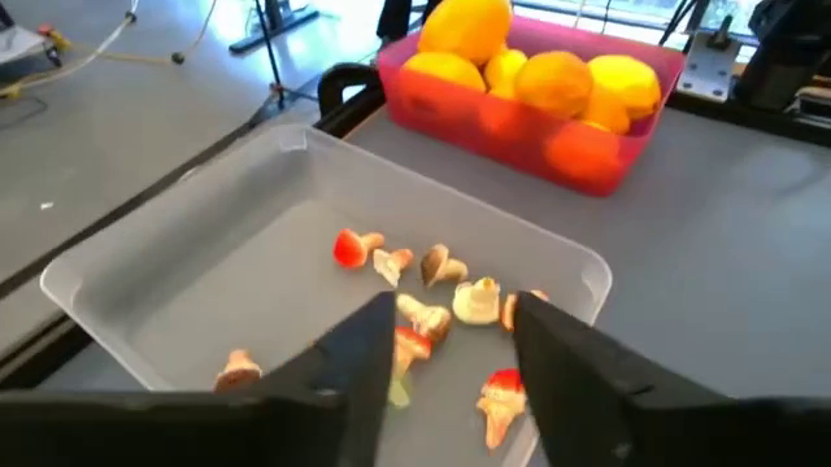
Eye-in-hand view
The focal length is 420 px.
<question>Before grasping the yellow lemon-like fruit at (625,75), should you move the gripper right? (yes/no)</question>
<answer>yes</answer>
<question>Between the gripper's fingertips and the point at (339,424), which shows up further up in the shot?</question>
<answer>the gripper's fingertips</answer>
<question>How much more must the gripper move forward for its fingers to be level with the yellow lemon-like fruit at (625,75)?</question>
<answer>approx. 31.9 cm</answer>
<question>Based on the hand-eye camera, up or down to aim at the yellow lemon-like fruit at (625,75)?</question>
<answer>up</answer>
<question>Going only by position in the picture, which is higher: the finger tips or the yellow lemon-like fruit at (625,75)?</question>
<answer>the yellow lemon-like fruit at (625,75)</answer>
